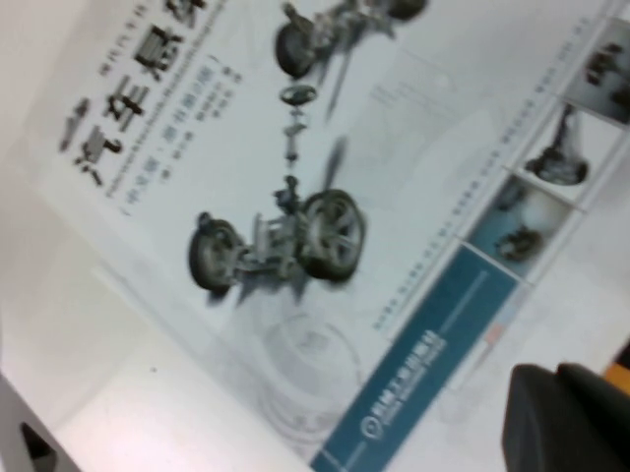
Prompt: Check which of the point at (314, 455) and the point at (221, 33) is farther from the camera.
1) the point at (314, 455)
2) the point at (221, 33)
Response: 2)

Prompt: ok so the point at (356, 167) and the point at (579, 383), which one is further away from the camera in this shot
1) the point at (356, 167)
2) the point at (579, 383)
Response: 1)

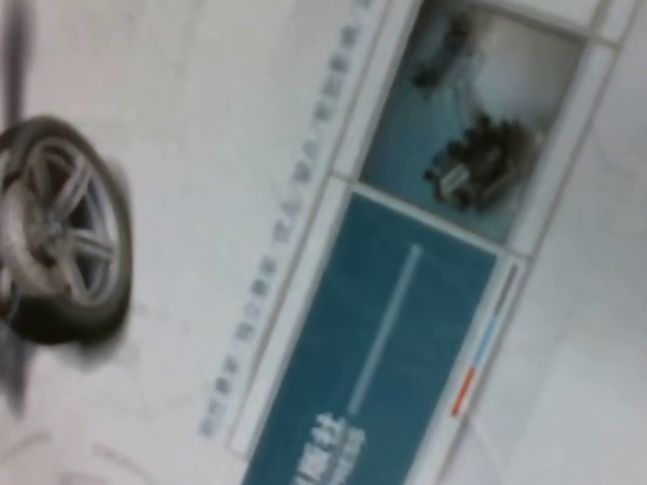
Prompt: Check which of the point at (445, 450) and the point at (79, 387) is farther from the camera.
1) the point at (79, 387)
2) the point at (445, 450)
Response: 1)

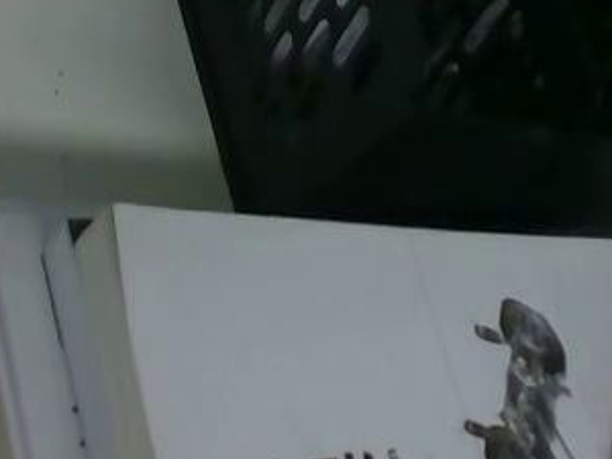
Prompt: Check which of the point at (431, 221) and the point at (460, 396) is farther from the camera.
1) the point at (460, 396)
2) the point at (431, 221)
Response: 2)

